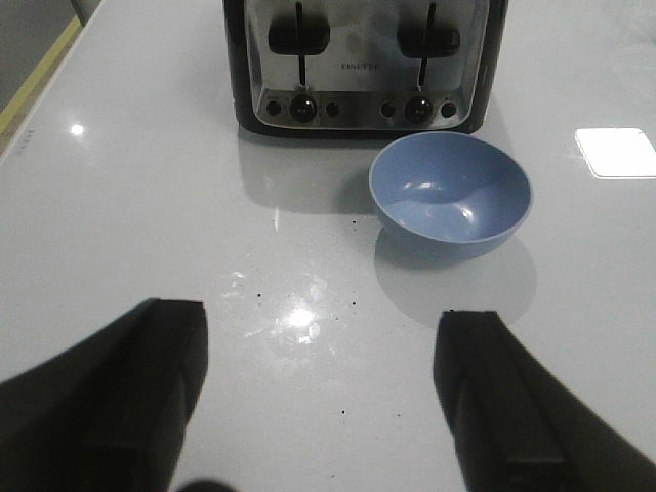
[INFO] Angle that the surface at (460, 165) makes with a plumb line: 27 degrees
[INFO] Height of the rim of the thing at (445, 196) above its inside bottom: 5.7 cm
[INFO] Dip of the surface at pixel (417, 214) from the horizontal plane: 4 degrees
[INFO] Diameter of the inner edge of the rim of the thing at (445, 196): 12.9 cm
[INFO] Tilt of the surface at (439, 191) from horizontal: 39 degrees
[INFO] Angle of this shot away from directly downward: 39 degrees
